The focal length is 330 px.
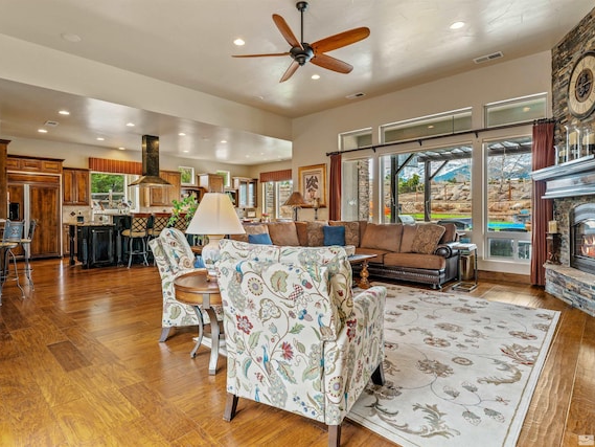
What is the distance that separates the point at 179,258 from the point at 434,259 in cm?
363

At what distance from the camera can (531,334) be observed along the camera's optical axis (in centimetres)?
307

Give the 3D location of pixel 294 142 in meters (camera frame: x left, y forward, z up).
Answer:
(0.09, 8.23, 1.99)

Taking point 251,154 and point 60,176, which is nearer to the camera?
point 60,176

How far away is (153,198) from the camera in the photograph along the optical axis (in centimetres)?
972

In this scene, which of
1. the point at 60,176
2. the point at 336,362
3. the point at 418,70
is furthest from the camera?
the point at 60,176

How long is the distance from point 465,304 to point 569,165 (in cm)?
198

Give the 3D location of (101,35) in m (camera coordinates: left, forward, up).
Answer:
(2.42, 4.05, 2.33)

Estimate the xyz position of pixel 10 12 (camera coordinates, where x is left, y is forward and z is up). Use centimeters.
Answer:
(312, 353, 230)

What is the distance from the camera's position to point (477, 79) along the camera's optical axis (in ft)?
18.3

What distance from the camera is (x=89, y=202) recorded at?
28.2 feet

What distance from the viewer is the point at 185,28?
3995 mm

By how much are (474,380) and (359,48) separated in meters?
4.17

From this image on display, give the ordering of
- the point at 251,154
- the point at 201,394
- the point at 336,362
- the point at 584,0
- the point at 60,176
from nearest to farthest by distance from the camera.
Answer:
the point at 336,362 → the point at 201,394 → the point at 584,0 → the point at 60,176 → the point at 251,154

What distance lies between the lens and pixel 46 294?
4456 mm

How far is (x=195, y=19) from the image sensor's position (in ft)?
12.5

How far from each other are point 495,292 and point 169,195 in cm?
872

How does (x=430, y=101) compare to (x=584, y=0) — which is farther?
(x=430, y=101)

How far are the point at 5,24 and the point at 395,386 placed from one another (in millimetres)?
5467

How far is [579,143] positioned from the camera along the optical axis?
407cm

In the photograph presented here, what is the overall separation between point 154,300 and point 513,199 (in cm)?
562

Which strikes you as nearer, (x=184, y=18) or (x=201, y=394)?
(x=201, y=394)

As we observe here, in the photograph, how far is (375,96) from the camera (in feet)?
22.0
